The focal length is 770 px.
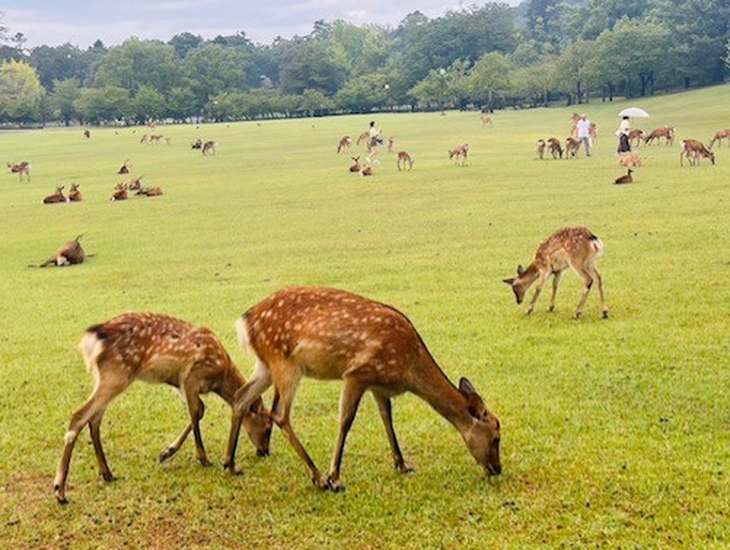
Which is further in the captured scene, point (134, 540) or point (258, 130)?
point (258, 130)

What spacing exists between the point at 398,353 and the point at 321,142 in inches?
1985

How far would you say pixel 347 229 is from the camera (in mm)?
18367

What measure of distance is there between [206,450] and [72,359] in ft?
11.0

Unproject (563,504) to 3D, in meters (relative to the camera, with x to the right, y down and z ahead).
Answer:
(1.36, 1.57, 5.29)

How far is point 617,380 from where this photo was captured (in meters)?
7.62

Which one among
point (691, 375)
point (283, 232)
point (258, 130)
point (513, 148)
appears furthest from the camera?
point (258, 130)

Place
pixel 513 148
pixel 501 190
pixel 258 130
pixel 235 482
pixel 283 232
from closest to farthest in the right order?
1. pixel 235 482
2. pixel 283 232
3. pixel 501 190
4. pixel 513 148
5. pixel 258 130

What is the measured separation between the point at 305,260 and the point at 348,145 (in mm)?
34432

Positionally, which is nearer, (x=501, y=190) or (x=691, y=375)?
(x=691, y=375)

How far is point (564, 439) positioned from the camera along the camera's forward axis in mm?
6324

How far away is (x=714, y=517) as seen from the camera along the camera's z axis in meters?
4.98

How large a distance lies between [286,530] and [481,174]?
24.9 meters

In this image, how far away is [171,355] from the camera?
6.05 metres

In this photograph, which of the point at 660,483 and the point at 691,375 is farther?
the point at 691,375

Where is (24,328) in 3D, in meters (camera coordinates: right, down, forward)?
(-4.74, 0.75, 10.75)

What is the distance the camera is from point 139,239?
1865cm

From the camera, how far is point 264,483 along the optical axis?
233 inches

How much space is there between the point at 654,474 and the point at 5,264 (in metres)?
14.5

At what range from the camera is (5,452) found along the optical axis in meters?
6.60

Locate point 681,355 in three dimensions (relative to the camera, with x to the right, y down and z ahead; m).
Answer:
(3.36, 0.85, 8.17)

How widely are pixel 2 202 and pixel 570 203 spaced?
2131cm

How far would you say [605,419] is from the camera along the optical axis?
6696 mm
